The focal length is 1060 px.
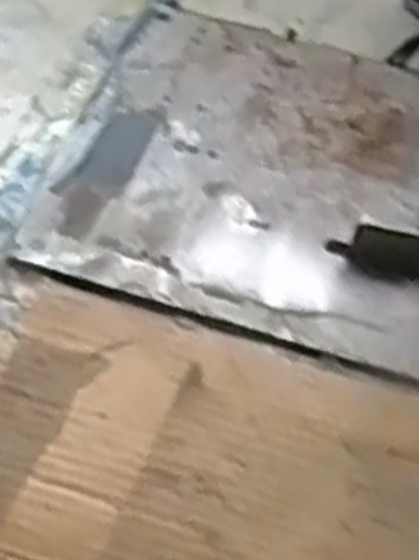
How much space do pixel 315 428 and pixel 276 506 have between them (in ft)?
0.15

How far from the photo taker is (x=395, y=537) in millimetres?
473

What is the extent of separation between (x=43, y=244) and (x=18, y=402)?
0.307ft

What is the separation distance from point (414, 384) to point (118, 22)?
0.32 m

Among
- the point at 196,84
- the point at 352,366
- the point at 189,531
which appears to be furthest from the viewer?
the point at 196,84

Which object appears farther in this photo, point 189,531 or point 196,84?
point 196,84

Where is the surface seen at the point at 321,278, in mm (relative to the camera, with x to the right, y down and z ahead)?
(59, -1, 556)

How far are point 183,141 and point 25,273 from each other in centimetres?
12.7

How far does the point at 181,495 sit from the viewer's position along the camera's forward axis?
48.0 cm

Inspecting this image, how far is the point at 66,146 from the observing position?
0.61m

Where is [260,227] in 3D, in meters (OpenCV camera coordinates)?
(0.028, -0.029, 0.577)

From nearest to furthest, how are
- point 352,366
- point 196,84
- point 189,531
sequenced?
1. point 189,531
2. point 352,366
3. point 196,84

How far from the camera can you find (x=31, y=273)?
1.804 feet

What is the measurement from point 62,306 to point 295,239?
0.429ft

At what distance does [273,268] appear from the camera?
557mm

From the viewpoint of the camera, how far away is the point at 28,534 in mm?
462

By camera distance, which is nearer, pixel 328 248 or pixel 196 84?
pixel 328 248

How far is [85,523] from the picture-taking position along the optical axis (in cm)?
46.8

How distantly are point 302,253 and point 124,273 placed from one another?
9.6cm

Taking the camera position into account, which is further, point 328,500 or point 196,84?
point 196,84

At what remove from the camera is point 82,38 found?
682mm

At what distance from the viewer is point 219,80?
25.59 inches

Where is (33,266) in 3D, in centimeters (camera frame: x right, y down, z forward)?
(-9.1, -0.7, 55.0)
